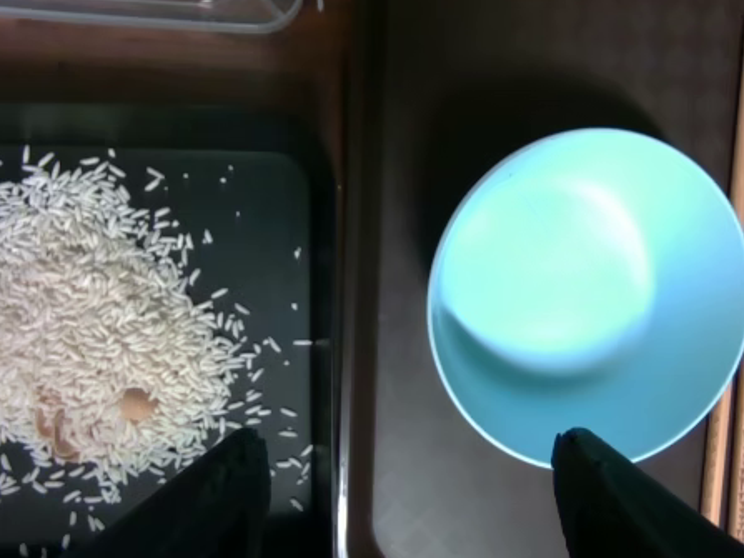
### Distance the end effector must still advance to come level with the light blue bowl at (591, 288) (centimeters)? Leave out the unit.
13.3

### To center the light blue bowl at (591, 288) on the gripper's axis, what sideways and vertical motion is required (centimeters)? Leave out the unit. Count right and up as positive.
7.9, -3.9

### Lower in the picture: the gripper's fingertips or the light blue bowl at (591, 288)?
the gripper's fingertips

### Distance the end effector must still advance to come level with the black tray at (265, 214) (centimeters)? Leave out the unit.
13.0

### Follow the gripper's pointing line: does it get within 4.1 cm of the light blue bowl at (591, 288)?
no

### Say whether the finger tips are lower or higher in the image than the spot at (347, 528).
higher

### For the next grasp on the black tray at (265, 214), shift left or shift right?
left

